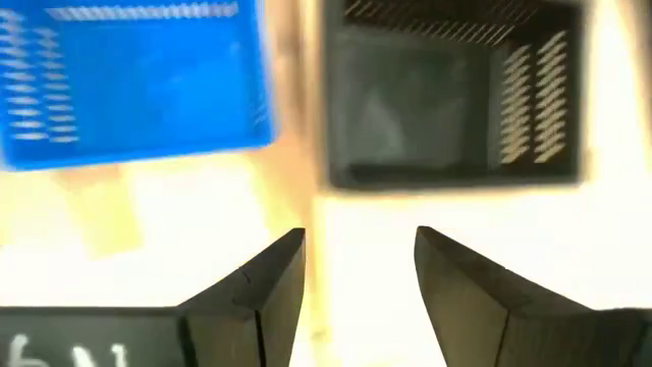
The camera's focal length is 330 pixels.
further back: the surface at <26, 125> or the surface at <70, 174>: the surface at <70, 174>
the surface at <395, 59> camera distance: 10.6 in
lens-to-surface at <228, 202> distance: 10.2 in
